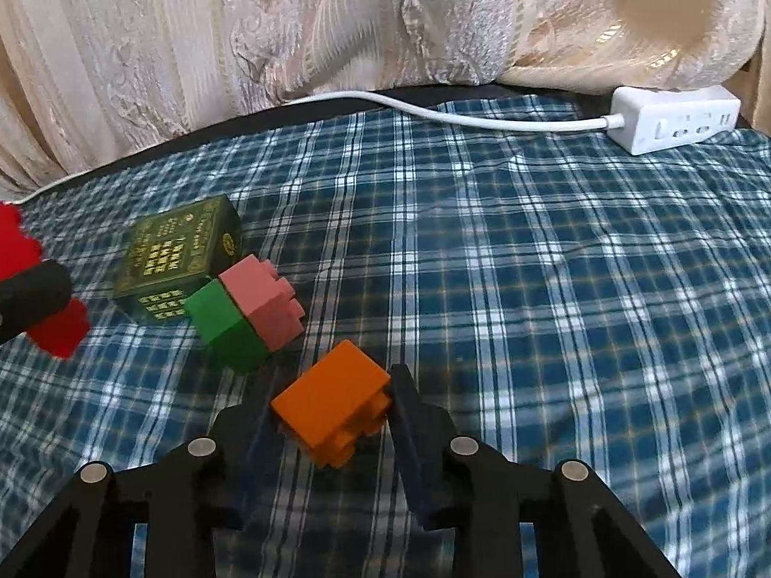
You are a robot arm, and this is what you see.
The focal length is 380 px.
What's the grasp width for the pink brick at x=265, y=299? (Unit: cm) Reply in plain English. A grasp on the pink brick at x=265, y=299 requires a jaw opening of about 2.3 centimeters.
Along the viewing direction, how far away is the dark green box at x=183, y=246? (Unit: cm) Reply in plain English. The camera is separated from the dark green box at x=183, y=246 by 19.1 centimeters.
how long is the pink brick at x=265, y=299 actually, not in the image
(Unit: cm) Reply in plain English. Taking its longest dimension, the pink brick at x=265, y=299 measures about 4.3 centimeters.
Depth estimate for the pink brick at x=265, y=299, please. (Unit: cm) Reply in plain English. Looking through the camera, the pink brick at x=265, y=299 is about 15.4 centimeters away.
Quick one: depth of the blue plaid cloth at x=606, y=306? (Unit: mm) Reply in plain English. Measured from the camera, the blue plaid cloth at x=606, y=306 is 142 millimeters away.
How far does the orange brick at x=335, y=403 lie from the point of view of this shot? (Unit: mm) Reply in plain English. The orange brick at x=335, y=403 is at a depth of 101 millimeters.
